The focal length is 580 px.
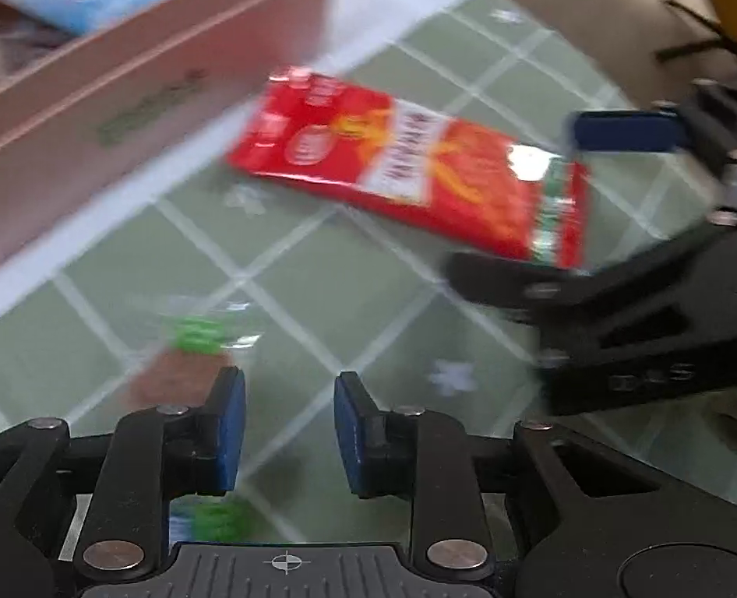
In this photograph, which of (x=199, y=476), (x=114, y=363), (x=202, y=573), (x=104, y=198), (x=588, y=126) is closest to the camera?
(x=202, y=573)

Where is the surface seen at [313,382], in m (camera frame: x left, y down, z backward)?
(0.017, 0.027, -0.186)

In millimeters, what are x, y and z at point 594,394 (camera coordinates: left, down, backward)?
(-58, 25, -141)

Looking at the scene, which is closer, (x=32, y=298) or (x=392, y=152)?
(x=32, y=298)

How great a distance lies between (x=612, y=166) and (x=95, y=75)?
0.737ft

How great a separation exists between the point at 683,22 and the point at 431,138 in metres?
2.103

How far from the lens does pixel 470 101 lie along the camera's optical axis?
0.848ft

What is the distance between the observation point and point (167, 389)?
0.165 m

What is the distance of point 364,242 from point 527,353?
72mm

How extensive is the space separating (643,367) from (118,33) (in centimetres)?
17.9

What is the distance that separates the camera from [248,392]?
0.181 m

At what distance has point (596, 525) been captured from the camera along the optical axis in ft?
0.225

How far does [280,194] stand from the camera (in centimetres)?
21.8

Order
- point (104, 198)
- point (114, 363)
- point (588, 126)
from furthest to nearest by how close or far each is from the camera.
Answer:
point (588, 126) → point (104, 198) → point (114, 363)

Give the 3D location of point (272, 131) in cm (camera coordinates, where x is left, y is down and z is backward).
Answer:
(3.7, -6.5, -22.0)

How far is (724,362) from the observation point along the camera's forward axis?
124mm

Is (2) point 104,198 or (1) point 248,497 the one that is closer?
(1) point 248,497

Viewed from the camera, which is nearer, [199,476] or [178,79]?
[199,476]

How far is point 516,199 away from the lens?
222mm

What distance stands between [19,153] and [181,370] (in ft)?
0.283

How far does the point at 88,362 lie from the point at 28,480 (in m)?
0.113

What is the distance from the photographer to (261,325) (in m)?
0.192

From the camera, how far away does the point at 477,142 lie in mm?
231
